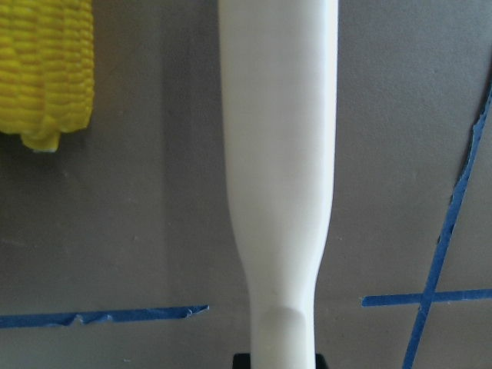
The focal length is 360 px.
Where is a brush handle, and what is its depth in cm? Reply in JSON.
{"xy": [277, 42], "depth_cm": 10.8}
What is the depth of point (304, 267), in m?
0.116
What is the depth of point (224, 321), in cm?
26.5
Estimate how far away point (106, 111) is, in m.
0.202
